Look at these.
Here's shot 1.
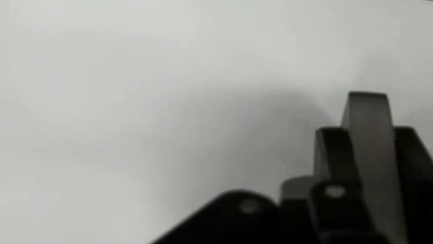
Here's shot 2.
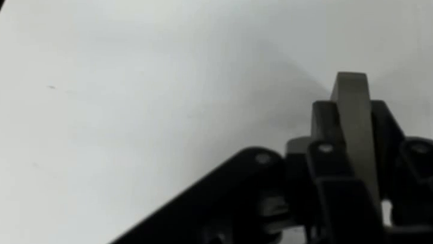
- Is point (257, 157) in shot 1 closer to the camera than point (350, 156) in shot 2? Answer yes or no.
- no
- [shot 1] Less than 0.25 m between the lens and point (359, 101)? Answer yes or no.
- yes
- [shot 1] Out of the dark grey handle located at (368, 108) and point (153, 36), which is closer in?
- the dark grey handle located at (368, 108)
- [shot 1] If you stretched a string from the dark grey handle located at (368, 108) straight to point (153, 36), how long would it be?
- 0.086 m
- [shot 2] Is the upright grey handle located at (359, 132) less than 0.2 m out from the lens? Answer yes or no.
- yes
